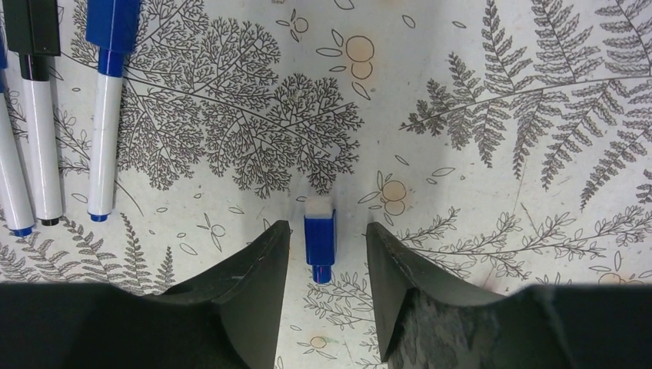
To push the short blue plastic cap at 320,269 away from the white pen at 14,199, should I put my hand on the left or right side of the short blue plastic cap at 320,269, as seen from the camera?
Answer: left
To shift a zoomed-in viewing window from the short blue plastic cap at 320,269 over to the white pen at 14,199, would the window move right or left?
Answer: left
